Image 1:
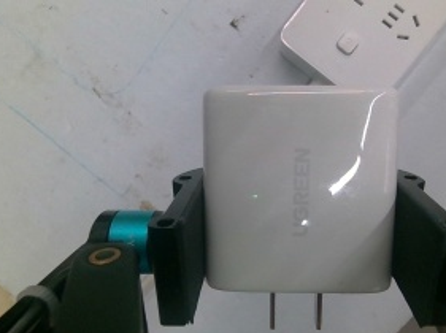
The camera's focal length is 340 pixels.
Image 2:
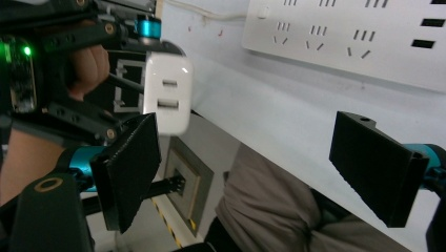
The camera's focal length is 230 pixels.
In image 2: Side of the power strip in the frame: right.
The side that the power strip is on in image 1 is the right.
